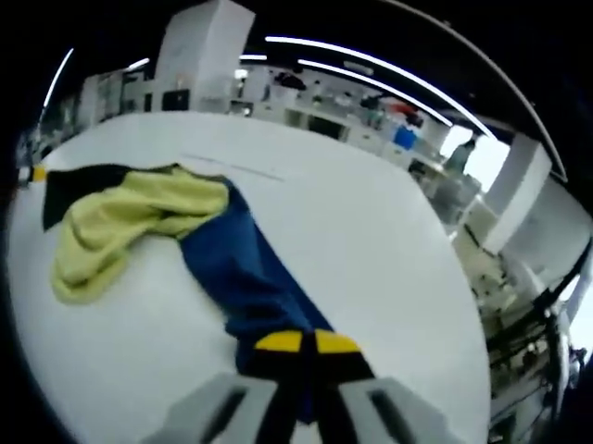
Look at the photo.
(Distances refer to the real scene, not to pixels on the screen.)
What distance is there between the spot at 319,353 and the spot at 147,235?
250 mm.
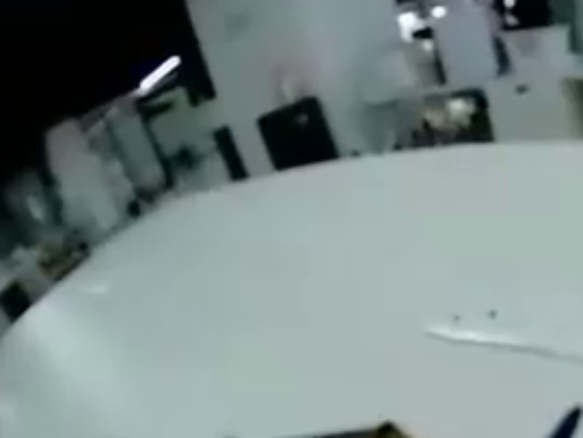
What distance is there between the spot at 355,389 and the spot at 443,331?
98 mm.
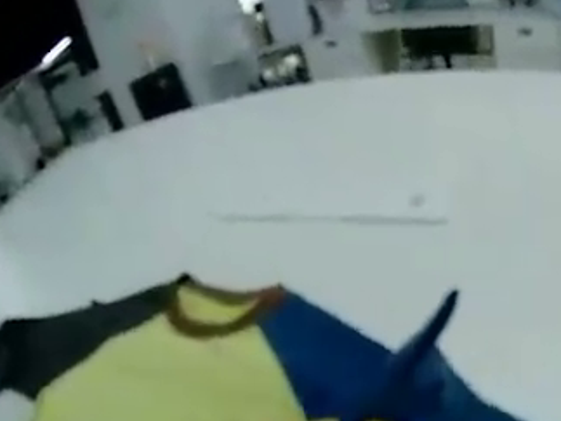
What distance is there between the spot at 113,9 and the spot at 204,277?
3000 mm.
